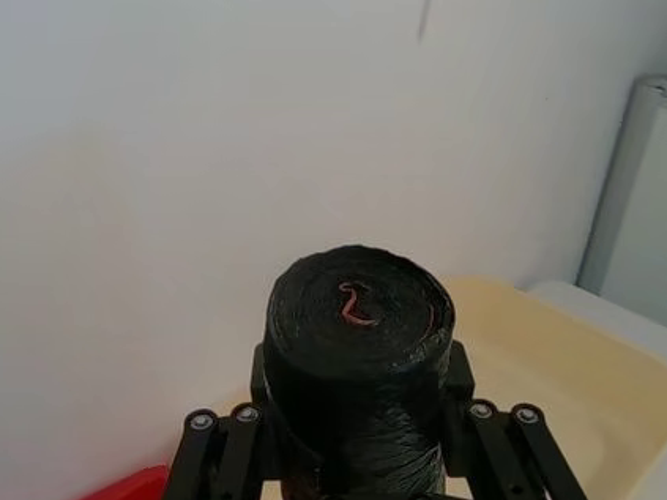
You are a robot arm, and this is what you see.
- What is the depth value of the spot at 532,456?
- 14.1 cm
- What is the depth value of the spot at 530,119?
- 63.1 cm
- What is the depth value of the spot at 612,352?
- 56.9 cm
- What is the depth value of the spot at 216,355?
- 42.9 cm
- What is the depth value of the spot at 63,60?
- 29.7 cm
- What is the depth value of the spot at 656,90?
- 83.7 cm
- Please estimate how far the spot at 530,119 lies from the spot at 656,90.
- 32.4 cm
